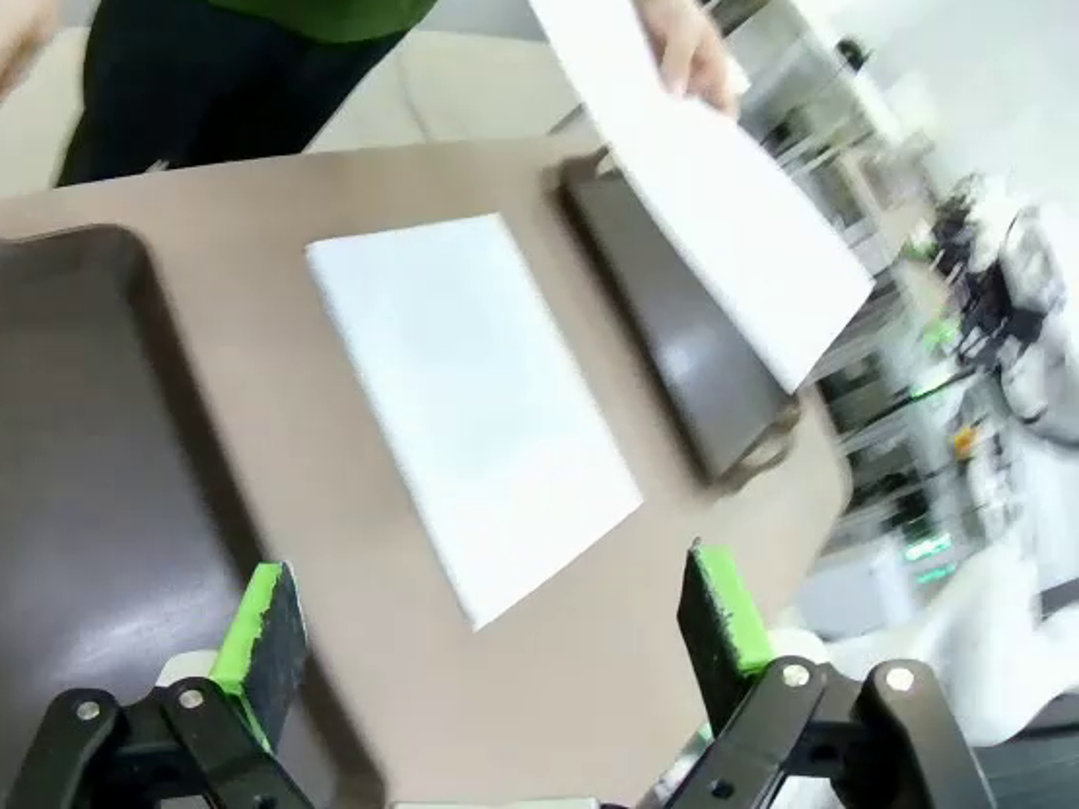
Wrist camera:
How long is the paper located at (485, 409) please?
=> 30.1 cm
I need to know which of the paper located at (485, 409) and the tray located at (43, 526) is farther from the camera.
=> The paper
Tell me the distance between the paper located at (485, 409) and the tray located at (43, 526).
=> 33.4 cm
